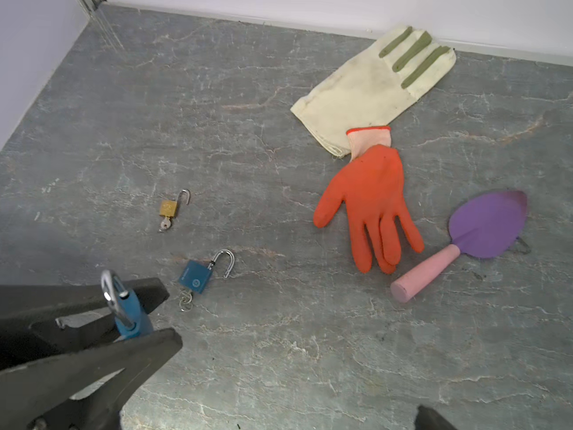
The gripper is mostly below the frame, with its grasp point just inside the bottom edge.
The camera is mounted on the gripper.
Operator: side-to-side offset of the orange glove at column 371, row 197 from fingertips
I need it in meters. No need to be exact. Format: JSON Positive means right.
Robot: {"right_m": 0.15}
Operator: What is the separation between the fingertips and the brass padlock at column 169, row 209? I need it in meters. No need to be exact. Format: JSON
Robot: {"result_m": 0.42}
Operator: How far ahead of the fingertips, in the direction they point, is the pink handle at column 426, row 273? I need it in meters. No need to be exact. Format: JSON
Robot: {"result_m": 0.24}
Operator: The orange glove at column 371, row 197 is how far from the camera? I need it in meters. No need to be exact. Format: JSON
Robot: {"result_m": 0.41}
Operator: Which way is the pink handle at column 426, row 273, left or right of the gripper jaws? Format: JSON
Robot: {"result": "right"}
